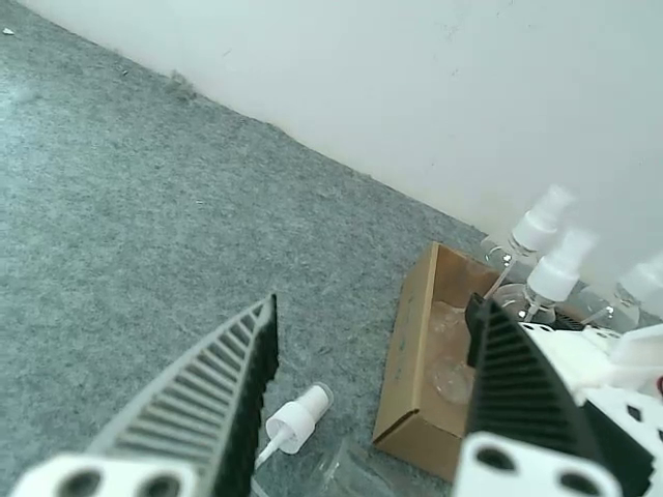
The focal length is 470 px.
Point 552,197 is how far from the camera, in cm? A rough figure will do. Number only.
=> 29
